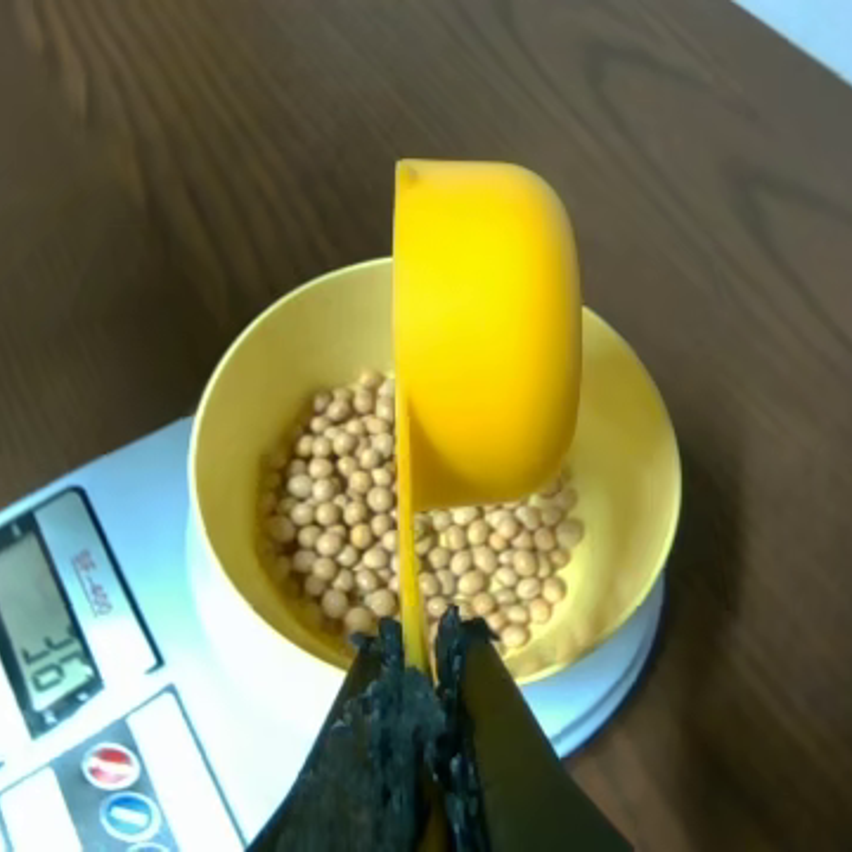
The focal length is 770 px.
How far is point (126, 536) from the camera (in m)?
0.237
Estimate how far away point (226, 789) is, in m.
0.203
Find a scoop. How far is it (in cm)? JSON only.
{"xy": [495, 332], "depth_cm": 11.1}
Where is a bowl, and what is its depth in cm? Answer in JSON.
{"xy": [635, 474], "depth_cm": 19.8}
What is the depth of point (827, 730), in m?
0.236
